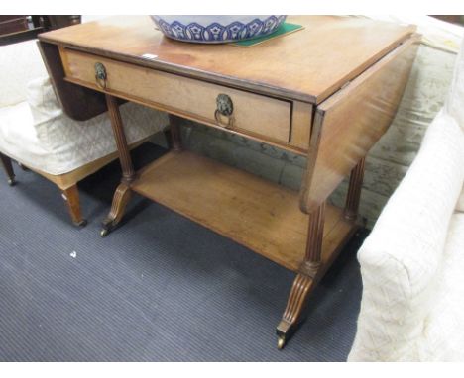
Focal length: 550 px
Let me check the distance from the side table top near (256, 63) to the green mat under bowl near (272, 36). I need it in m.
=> About 0.20 m.
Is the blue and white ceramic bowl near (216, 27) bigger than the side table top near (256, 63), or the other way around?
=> The side table top.
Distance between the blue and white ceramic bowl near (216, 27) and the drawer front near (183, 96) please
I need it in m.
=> About 0.19 m.
